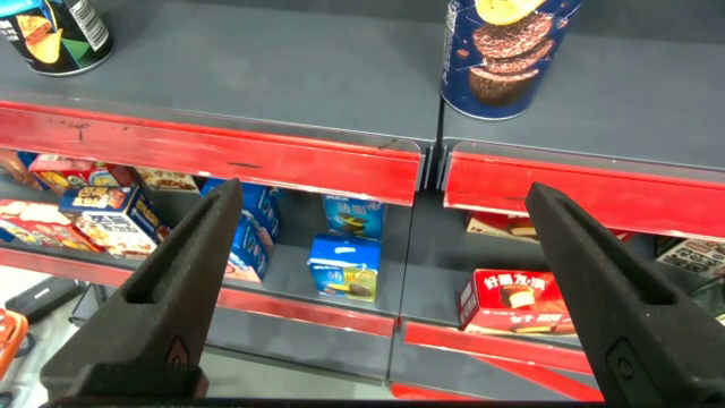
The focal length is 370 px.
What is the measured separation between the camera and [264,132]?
0.892 feet

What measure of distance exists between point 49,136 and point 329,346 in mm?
749

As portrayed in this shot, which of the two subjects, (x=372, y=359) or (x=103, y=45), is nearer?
(x=103, y=45)

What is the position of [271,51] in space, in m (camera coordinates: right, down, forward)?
(-0.076, -0.127, 0.309)

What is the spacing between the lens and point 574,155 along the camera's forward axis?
23.9cm

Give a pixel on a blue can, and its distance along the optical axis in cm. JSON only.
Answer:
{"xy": [504, 57], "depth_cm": 21.6}

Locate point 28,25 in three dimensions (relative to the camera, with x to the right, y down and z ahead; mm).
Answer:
(-243, -129, 266)

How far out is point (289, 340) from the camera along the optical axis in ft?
2.997

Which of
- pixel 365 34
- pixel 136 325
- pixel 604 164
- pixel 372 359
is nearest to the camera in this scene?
pixel 136 325

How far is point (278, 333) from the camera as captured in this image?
36.33 inches

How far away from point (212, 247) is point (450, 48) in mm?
198

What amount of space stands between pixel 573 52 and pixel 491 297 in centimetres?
32.3

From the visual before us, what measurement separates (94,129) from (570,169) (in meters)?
0.351

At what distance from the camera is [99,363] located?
61mm

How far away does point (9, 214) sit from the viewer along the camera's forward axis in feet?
1.997

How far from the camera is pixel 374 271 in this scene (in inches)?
20.21

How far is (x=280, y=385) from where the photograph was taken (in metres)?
0.977

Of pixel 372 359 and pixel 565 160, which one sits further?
pixel 372 359
